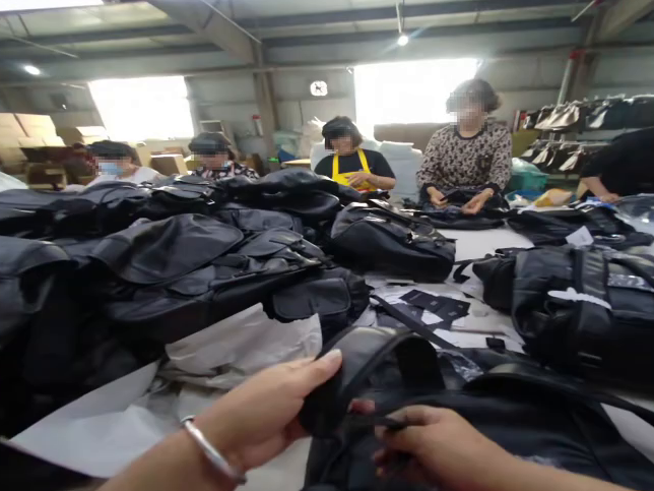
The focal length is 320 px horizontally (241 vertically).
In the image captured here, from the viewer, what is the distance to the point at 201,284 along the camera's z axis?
2.033ft

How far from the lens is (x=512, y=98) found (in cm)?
737.8

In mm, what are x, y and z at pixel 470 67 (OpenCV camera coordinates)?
(3046, -4985, 6340)

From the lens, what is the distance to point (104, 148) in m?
2.200

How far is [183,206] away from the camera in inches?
33.23

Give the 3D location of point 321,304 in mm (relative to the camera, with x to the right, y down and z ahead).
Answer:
(-8, 147, 597)

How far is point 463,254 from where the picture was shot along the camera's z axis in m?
0.970

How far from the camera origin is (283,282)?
635mm

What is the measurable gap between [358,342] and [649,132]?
1961 millimetres

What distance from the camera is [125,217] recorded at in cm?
83.8

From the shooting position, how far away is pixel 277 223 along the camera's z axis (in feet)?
2.965

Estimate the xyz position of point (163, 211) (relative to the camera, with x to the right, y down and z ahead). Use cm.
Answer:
(-38.7, -10.9, 82.4)

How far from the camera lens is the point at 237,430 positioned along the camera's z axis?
9.10 inches

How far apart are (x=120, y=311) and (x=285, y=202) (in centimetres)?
66.7

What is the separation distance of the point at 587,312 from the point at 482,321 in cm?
24.9

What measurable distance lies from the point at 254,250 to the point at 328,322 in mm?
248
